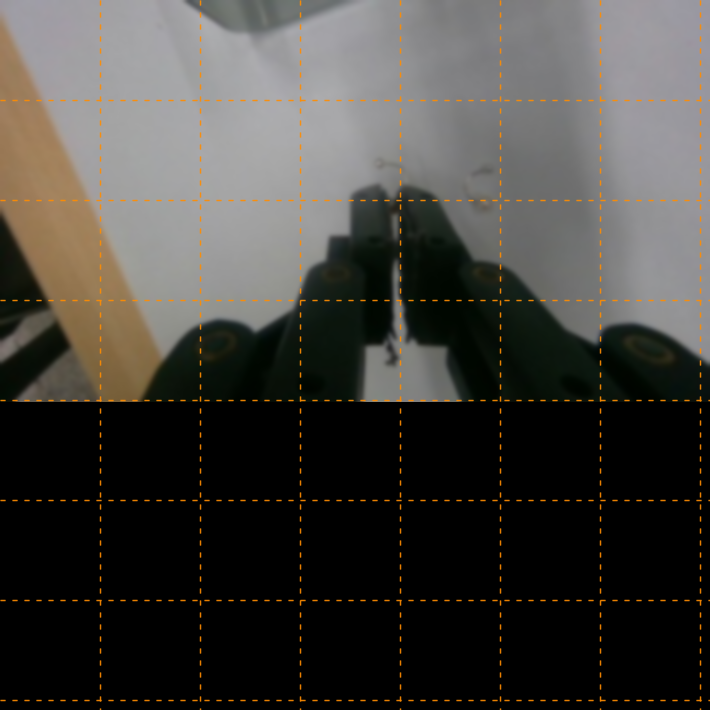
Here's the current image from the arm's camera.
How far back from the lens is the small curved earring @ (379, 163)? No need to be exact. 13cm.
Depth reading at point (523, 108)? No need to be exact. 13cm.
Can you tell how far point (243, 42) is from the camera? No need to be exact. 13cm.
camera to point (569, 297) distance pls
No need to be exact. 14cm.
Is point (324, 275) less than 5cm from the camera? Nope.
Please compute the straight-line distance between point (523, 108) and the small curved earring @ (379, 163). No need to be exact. 5cm.
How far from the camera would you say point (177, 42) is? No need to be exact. 13cm.
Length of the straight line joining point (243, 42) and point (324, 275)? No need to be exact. 9cm.
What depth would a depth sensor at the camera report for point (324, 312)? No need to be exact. 6cm.
